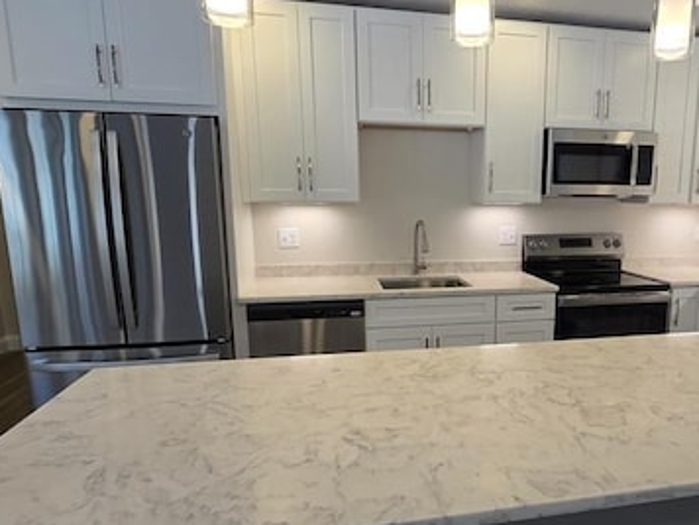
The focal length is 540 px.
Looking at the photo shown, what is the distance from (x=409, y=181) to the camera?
361cm

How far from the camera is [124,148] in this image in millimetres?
2792

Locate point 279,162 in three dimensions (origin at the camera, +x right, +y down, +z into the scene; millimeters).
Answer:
(-358, -557, 3201)

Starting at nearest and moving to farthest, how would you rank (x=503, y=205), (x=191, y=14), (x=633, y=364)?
(x=633, y=364) < (x=191, y=14) < (x=503, y=205)

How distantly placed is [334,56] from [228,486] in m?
2.63

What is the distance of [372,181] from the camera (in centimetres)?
361

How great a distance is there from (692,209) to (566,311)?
1.59 metres

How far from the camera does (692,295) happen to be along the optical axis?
10.4 feet

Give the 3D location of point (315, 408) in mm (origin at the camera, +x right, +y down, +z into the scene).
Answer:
(-77, 376, 1401)

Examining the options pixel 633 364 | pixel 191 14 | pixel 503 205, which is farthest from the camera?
pixel 503 205

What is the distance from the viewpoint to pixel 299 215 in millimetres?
3595

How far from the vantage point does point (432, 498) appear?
93 cm

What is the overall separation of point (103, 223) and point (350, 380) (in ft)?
5.73

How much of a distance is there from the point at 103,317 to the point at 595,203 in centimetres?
316

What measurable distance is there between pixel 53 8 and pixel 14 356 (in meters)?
3.70

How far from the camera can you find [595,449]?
3.44ft

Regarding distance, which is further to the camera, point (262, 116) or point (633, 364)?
point (262, 116)

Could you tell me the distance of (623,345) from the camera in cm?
179

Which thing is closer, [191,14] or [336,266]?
[191,14]

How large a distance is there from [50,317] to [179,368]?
140 cm

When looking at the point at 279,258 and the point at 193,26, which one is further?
the point at 279,258

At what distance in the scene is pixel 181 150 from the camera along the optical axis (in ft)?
9.23

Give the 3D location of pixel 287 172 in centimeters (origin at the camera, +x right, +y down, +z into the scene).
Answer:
(-32, -51, 321)
